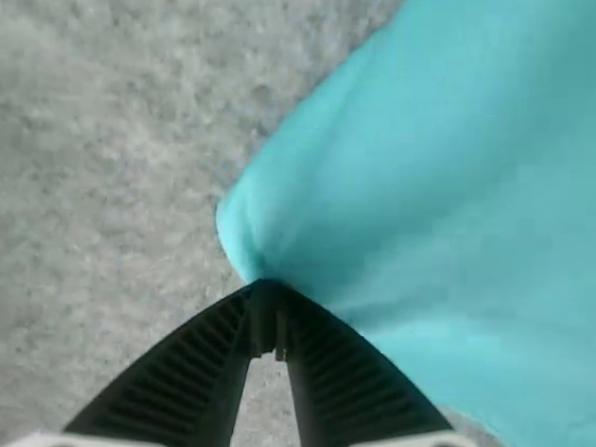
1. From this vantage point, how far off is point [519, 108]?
4.0 in.
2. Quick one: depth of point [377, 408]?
3.4 in.
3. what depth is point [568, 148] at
4.2 in.
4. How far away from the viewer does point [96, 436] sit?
3.1 in.
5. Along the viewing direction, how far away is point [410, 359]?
5.8 in.
